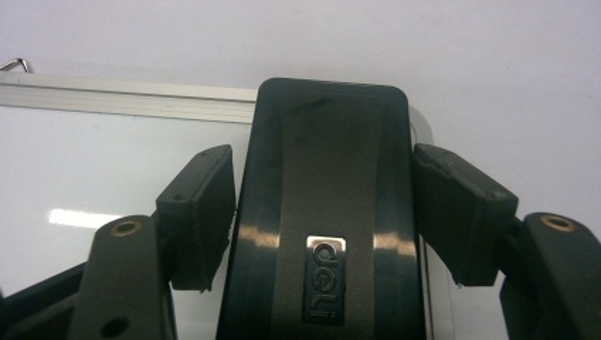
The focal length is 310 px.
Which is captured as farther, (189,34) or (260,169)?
(189,34)

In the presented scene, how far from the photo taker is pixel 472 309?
109 millimetres

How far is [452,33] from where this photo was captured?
0.172 meters

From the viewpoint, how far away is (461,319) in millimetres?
107

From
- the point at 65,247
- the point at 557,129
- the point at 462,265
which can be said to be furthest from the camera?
the point at 557,129

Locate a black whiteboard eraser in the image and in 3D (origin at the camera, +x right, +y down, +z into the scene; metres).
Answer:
(326,213), at (0.007, 0.011, 0.078)

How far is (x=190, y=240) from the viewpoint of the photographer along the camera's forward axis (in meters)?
0.069

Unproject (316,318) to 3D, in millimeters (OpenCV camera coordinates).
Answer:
(4, 33, 68)

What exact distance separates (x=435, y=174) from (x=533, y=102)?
0.112 m

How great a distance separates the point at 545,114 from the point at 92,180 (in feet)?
0.675

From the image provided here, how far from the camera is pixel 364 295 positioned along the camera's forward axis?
7.0cm

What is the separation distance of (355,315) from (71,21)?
0.688 ft

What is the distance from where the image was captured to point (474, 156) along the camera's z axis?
0.137m

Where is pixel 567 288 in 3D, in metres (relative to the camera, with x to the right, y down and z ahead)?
(0.043, 0.019, 0.049)

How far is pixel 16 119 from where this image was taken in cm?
13.3

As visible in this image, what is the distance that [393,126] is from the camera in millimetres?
90

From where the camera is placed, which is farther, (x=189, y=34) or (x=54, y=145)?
(x=189, y=34)

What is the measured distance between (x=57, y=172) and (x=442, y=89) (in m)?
0.177
